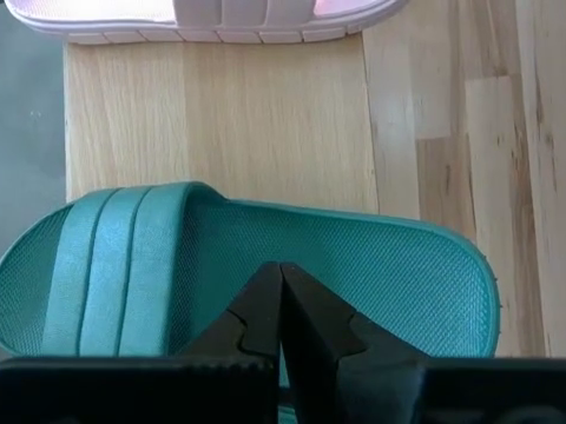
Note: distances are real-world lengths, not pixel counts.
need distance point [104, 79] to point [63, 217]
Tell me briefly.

Roughly 9 cm in a straight line.

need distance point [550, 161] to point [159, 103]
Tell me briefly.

Roughly 31 cm in a straight line.

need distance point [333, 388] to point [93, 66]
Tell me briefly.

Roughly 25 cm in a straight line.

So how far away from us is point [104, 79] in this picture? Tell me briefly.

Roughly 23 cm from the viewpoint.

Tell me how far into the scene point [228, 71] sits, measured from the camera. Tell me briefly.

Looks like 22 cm.

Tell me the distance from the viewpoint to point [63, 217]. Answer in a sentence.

It's 20 cm away.

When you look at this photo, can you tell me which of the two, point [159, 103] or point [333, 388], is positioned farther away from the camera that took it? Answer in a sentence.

The farther one is point [159, 103].

